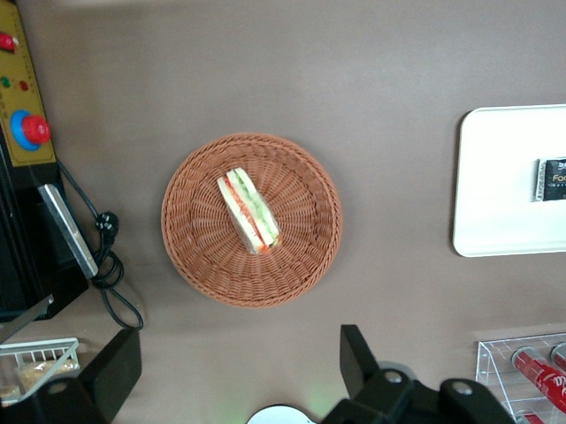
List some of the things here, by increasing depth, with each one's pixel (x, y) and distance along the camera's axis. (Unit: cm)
wrapped sandwich: [250, 214]; 51.8 cm
red soda can: [548, 379]; 60.5 cm
round wicker basket: [201, 240]; 60.7 cm
white tray: [497, 211]; 62.3 cm
packaged bread: [29, 374]; 65.5 cm
white plastic basket: [18, 355]; 66.3 cm
clear plastic bin: [495, 370]; 70.3 cm

